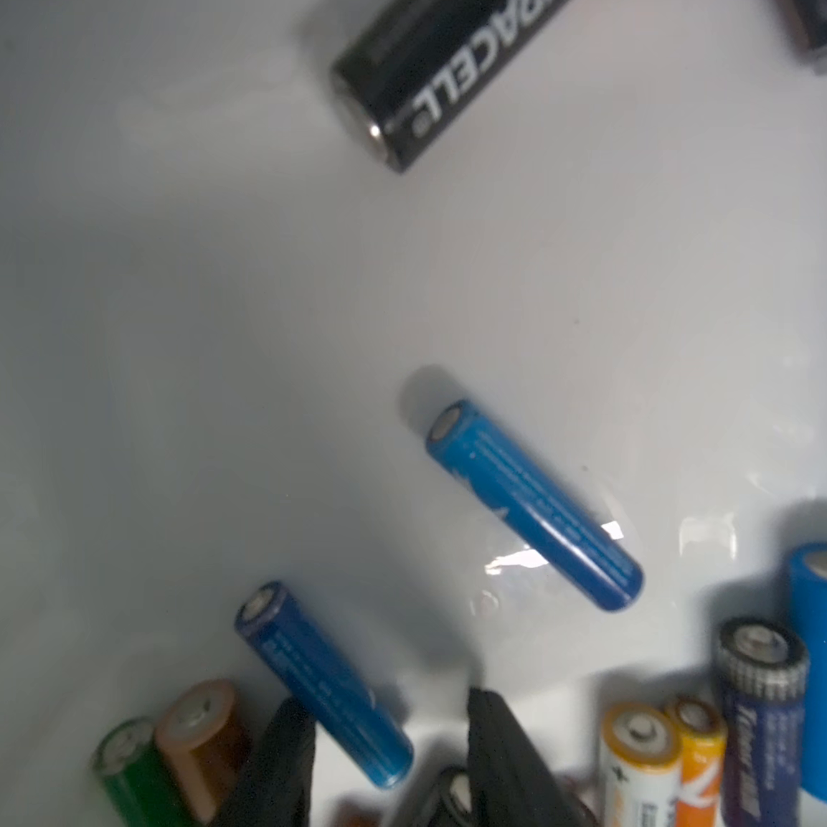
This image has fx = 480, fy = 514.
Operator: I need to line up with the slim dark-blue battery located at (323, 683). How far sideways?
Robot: 1.2cm left.
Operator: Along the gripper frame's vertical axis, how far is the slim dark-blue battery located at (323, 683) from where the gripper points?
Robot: 1.2cm up.
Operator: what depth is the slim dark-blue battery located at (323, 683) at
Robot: 8.4cm.
